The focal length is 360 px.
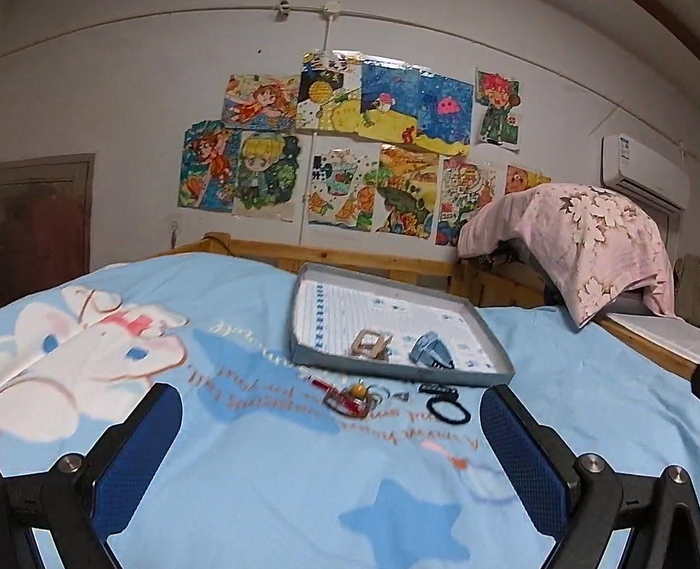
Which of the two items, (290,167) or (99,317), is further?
(290,167)

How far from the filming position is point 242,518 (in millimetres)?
196

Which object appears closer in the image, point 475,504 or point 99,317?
point 475,504

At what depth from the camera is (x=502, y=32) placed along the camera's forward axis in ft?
4.339

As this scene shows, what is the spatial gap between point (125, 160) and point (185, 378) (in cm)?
145.5

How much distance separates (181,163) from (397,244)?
0.989 metres

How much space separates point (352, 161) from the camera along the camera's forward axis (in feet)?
4.617

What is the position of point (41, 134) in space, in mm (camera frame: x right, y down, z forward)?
(-1582, -788, 1206)

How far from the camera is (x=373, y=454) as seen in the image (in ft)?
0.961

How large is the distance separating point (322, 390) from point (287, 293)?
240 mm

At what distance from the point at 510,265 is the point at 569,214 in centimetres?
39.7

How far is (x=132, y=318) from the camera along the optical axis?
1.275ft

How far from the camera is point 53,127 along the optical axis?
121.1cm

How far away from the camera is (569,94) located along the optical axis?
1414mm

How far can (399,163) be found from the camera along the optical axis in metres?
1.426

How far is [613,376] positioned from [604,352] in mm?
120

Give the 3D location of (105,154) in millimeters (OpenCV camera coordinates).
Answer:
(-1115, -603, 1285)

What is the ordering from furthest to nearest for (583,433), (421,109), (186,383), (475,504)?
(421,109)
(583,433)
(186,383)
(475,504)

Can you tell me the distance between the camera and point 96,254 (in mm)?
1382

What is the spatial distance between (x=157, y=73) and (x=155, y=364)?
1.537m

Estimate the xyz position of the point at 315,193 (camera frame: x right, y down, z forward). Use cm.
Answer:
(-13.8, -37.0, 142.2)

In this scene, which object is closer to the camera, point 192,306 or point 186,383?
point 186,383

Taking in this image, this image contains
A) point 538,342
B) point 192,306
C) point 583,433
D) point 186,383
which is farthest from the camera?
point 538,342
